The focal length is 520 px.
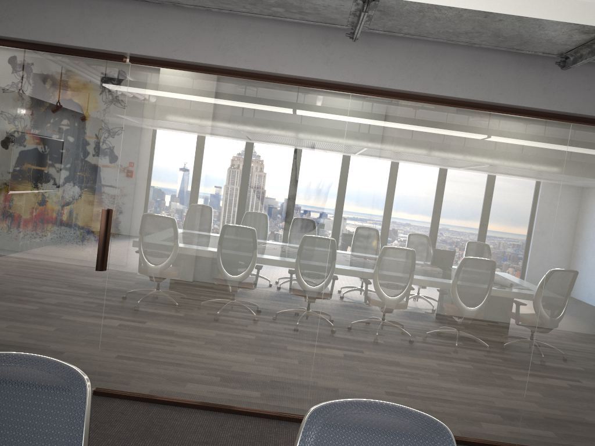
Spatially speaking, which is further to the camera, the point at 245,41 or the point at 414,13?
the point at 245,41

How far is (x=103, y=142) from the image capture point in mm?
3636

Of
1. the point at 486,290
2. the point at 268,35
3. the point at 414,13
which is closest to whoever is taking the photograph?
the point at 414,13

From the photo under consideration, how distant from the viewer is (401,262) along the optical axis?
3677 mm

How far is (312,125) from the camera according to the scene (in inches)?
142

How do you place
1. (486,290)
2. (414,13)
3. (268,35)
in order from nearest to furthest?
(414,13), (268,35), (486,290)

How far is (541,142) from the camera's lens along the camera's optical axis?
3605mm

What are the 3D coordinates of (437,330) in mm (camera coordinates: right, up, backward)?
(1006, -776, -3710)

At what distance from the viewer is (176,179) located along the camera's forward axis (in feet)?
12.0

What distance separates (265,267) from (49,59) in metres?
2.10

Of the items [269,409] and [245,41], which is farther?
[269,409]

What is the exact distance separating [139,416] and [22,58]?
8.56 feet

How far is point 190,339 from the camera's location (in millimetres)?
3732

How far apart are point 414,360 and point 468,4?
2.58 meters

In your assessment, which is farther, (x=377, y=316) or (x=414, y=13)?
(x=377, y=316)

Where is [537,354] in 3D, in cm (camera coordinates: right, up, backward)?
(173, -95, -371)

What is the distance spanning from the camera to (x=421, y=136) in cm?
361

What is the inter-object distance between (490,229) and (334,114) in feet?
4.49

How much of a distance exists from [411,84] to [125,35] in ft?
6.39

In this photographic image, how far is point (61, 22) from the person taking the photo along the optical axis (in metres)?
3.46

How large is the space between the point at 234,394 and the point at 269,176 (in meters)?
1.60

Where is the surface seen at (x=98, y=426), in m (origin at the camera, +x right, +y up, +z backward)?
(-1.28, -1.31, -3.33)

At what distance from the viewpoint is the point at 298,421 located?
3.74 m
